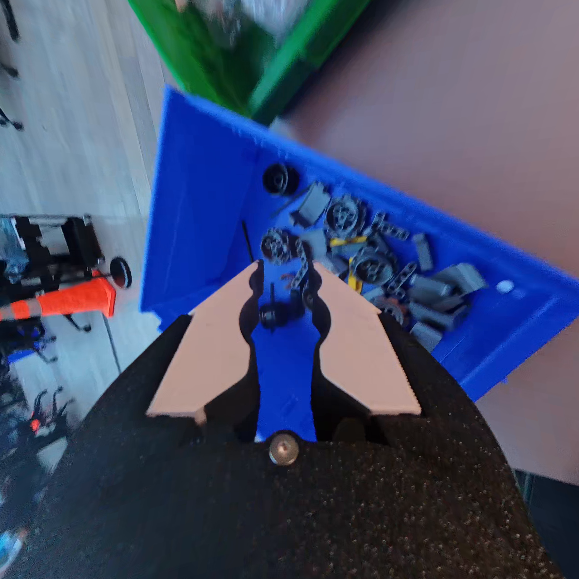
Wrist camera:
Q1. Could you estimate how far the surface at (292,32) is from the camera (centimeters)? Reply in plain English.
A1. The surface at (292,32) is at a depth of 17.8 cm.

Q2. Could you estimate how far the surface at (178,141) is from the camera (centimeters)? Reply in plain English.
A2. The surface at (178,141) is at a depth of 20.6 cm.

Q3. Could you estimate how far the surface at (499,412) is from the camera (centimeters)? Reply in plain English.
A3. The surface at (499,412) is at a depth of 20.6 cm.

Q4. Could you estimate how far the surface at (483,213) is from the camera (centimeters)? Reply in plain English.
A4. The surface at (483,213) is at a depth of 18.4 cm.

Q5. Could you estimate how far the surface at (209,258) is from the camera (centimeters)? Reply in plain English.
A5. The surface at (209,258) is at a depth of 31.2 cm.

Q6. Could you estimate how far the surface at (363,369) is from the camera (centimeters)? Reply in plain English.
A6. The surface at (363,369) is at a depth of 7.4 cm.

